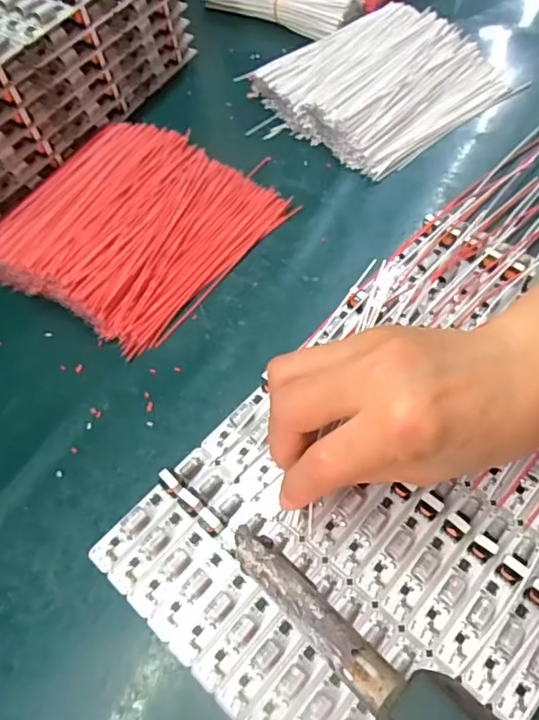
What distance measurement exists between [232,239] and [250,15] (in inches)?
10.49

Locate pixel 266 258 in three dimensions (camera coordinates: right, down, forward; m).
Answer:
(-0.002, -0.066, 0.351)

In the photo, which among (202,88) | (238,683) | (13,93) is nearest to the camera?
(238,683)

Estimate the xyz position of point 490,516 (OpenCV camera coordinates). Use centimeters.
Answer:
(10.8, 7.7, 25.1)

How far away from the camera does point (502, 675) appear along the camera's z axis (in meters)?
0.216

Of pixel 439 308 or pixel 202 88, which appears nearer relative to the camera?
pixel 439 308

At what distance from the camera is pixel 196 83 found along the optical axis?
0.459 metres

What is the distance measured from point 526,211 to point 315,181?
0.145m

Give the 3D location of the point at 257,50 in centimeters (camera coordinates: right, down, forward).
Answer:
(-0.9, -26.9, 47.6)

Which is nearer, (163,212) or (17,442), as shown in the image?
(17,442)

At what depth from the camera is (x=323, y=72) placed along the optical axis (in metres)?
0.411

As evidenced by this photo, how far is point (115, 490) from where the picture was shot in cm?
27.8

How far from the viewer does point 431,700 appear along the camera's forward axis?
116 mm

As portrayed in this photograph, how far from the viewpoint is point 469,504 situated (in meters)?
0.250

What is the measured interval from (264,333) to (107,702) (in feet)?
0.656

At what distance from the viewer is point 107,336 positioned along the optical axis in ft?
1.073

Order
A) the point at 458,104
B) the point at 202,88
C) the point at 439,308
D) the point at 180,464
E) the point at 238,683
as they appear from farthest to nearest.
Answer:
the point at 202,88 → the point at 458,104 → the point at 439,308 → the point at 180,464 → the point at 238,683

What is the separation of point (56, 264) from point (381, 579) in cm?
25.5

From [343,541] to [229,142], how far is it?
0.308m

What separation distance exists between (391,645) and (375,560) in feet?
0.119

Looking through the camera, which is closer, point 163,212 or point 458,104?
point 163,212

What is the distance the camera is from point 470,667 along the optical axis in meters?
0.219

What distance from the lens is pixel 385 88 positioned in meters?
0.400
